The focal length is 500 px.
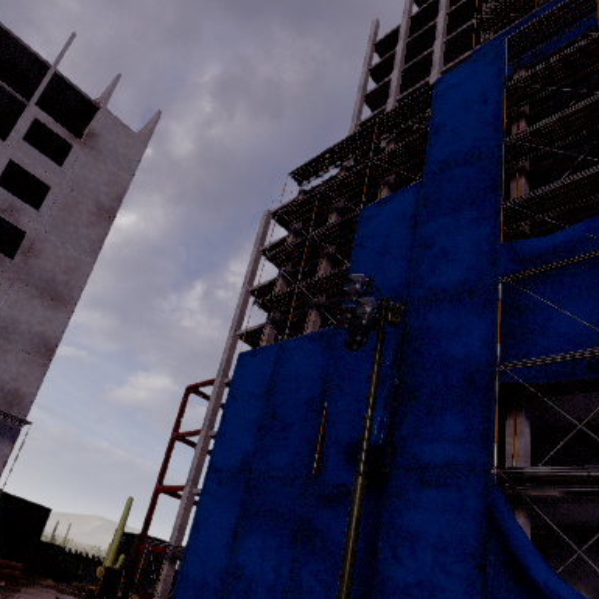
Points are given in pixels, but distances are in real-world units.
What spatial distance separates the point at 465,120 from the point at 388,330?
12.5 m

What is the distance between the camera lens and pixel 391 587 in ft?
55.0

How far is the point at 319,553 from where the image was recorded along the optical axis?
1934cm

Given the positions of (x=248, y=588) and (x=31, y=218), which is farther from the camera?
(x=31, y=218)

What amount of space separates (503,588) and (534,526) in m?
6.33

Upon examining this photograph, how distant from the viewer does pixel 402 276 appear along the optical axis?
25329 millimetres

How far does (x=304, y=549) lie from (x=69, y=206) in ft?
89.2

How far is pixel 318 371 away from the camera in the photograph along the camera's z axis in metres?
25.5

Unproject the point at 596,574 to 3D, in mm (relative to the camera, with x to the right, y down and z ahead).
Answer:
(10854, 10230, 18467)

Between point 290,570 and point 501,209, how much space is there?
1801cm

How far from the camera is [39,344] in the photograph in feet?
96.6

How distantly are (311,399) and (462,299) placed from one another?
828 cm

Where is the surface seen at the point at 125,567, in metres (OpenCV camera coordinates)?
(-14.69, 22.68, 37.96)

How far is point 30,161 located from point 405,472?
30.2 m

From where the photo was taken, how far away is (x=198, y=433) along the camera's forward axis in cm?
3288

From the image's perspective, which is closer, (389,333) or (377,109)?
(389,333)

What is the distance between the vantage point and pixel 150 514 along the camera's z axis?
105ft

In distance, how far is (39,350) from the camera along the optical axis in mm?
29322

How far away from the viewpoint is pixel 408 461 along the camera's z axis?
63.1 ft

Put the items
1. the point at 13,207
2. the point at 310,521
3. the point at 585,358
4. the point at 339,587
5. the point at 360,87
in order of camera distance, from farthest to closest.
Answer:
the point at 360,87 → the point at 13,207 → the point at 310,521 → the point at 585,358 → the point at 339,587

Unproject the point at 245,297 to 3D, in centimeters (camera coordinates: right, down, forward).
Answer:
(-432, 9, 3851)

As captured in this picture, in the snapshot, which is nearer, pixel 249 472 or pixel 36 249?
pixel 249 472

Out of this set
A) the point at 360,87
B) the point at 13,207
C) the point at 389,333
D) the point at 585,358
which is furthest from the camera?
the point at 360,87
